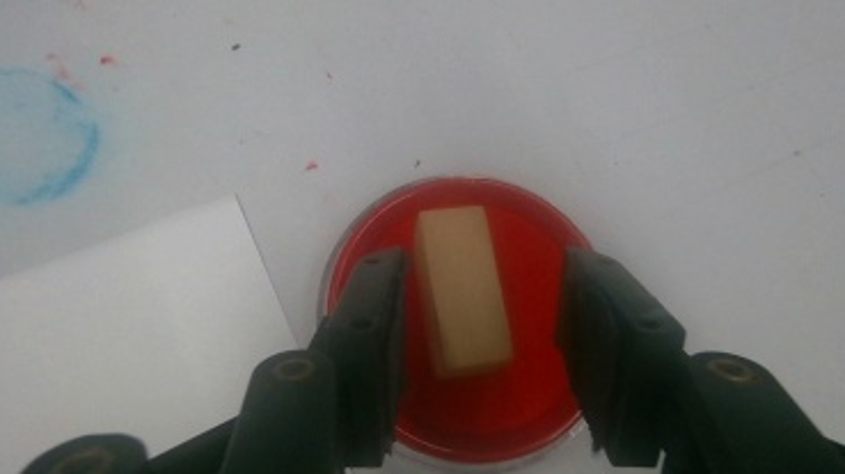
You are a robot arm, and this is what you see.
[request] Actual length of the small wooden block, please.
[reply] 3.6 cm.
